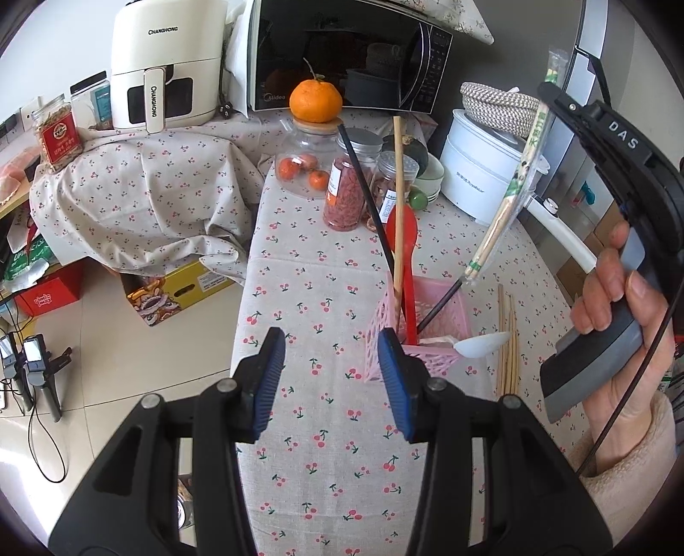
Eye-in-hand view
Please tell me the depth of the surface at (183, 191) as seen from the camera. I'd estimate 0.434 m.
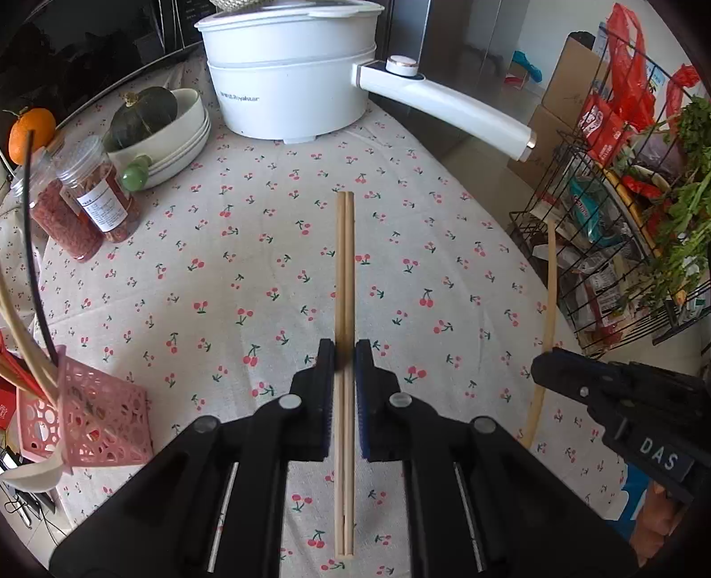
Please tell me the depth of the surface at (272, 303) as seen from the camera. I'd estimate 0.217 m.
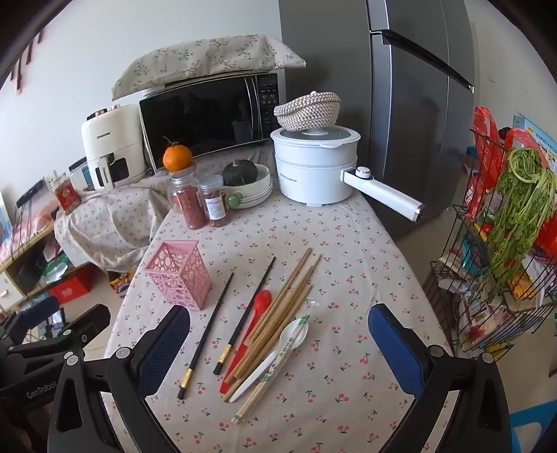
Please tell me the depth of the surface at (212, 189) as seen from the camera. I'd estimate 0.449 m.
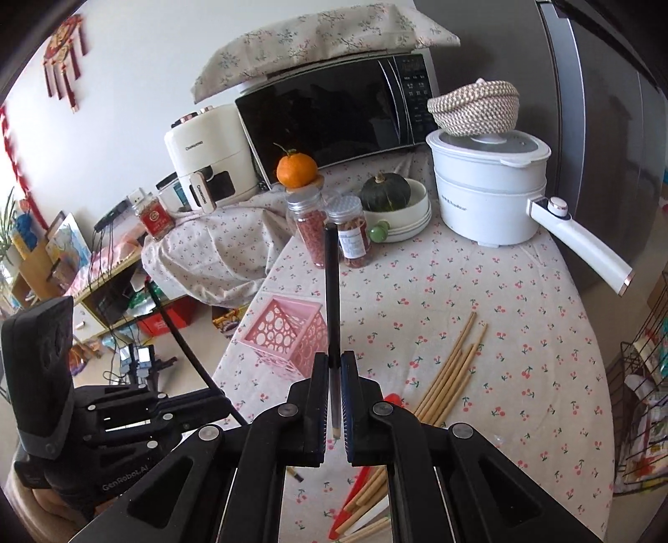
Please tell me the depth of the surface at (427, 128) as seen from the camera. I'd estimate 0.504 m.
